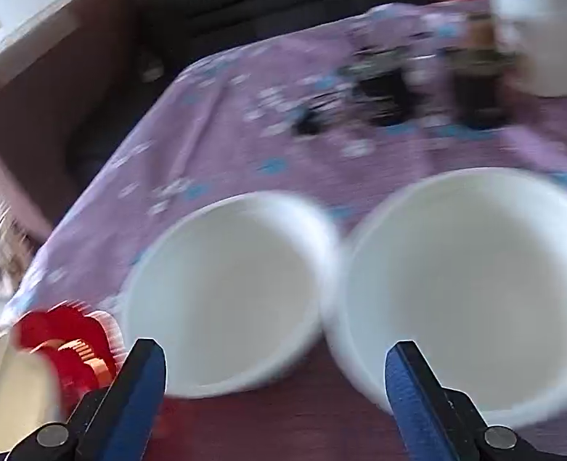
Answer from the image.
Prompt: how far away is the red plate at <63, 348> from the white mug at <542, 28>
Measure in m.
Response: 0.464 m

Prompt: Tell me the distance between the camera and the red plate at <63, 348>. Measure in m.
Response: 0.310 m

Prompt: In this picture, how far from the camera is the white mug at <542, 28> in m?
Response: 0.295 m

Prompt: Please tell me whether the spot at pixel <294, 70> or the spot at pixel <496, 56> is farther from the camera.
Response: The spot at pixel <294, 70>

Prompt: The spot at pixel <53, 239> is it farther from camera than the spot at pixel <67, 81>? (yes/no)
Response: No

Prompt: Say how much deeper the spot at pixel <131, 240> sits than the spot at pixel <460, 135>. Measure in m.
Response: 0.065 m

